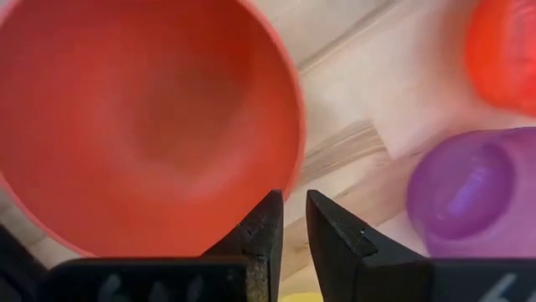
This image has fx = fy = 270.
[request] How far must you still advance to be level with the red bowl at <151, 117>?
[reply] 9.3 cm
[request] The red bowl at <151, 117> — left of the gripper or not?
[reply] Yep
